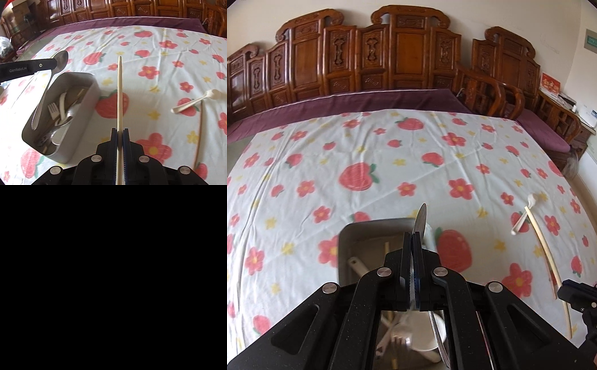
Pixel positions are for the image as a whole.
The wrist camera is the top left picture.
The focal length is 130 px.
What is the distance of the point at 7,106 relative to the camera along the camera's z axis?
398 mm

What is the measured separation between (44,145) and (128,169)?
0.26 m

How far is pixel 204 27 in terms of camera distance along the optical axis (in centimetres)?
74.3

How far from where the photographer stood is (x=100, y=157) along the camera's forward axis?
7.9 cm

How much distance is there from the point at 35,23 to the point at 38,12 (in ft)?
0.65

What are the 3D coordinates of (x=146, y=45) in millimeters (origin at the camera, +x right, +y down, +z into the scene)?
(119, -171, 446)

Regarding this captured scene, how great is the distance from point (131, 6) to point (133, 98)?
1131 mm

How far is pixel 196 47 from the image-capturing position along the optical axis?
0.40m

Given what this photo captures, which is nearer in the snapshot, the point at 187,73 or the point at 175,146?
the point at 175,146

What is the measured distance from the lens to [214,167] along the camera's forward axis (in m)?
0.15

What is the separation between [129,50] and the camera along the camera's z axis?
1.458 ft

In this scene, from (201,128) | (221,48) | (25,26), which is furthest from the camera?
(25,26)

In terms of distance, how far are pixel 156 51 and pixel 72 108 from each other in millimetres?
321

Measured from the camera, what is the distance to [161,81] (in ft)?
1.03

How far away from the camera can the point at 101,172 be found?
69mm

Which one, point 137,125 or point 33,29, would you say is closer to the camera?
point 137,125

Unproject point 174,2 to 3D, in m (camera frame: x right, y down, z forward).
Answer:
(0.518, -0.806, 0.866)
